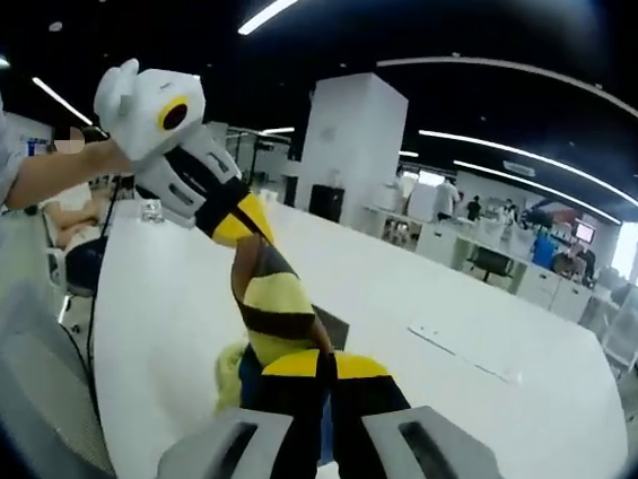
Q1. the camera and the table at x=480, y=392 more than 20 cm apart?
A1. yes

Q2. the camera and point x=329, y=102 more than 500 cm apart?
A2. no

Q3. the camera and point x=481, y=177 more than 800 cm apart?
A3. no

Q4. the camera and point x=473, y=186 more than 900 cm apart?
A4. no

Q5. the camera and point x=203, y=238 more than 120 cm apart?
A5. no

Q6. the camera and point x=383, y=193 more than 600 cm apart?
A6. no

